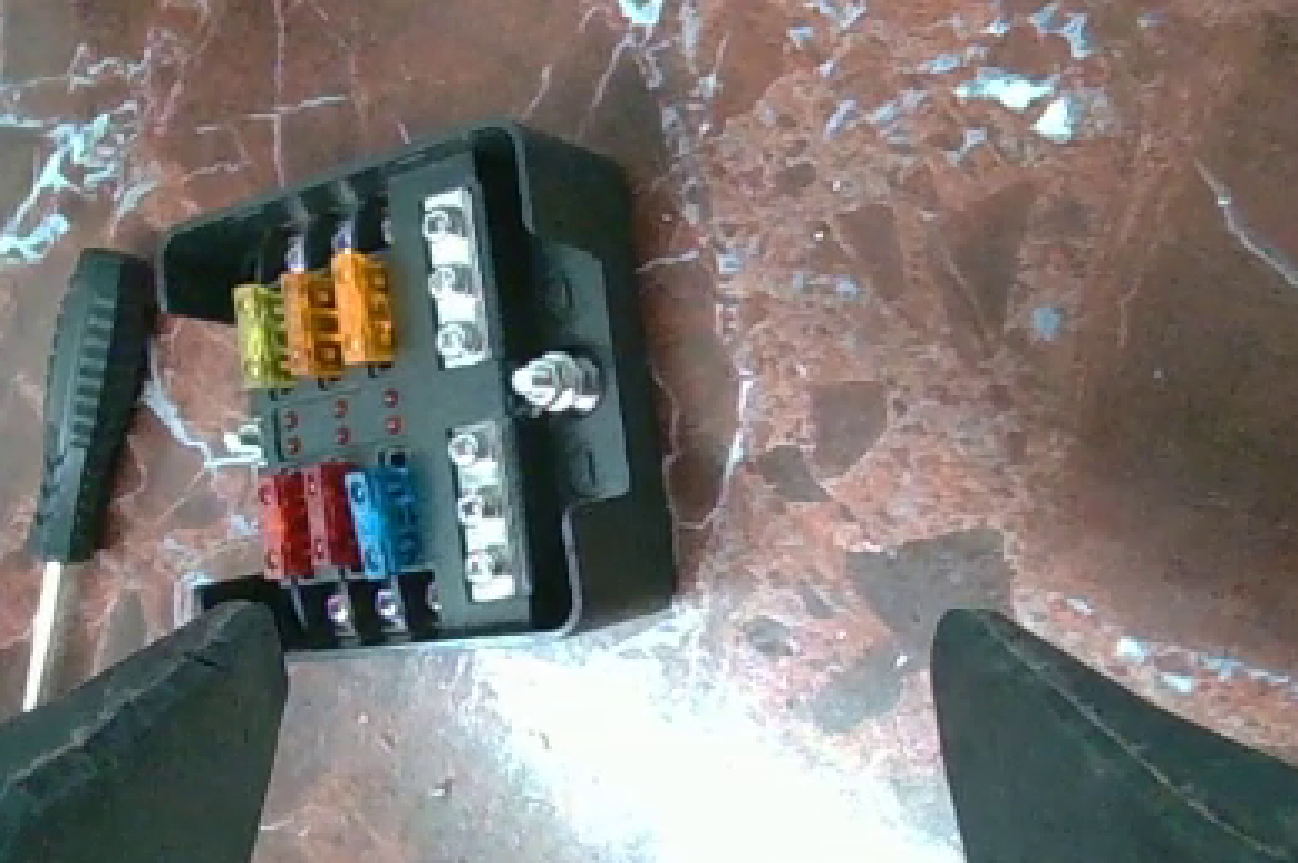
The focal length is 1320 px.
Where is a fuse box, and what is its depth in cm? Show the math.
Location: (413, 429)
Edge pixels: (386, 157), (446, 639)
Span in the image = √((446 − 386)² + (639 − 157)²) = 486 px
Real span ≈ 8.5 cm
Depth = focal length × real span / span in the image = 1320 × 8.5 / 486 = 23.1 cm
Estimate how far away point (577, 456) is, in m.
0.23
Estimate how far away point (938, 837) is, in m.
0.21
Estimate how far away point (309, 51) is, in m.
0.27
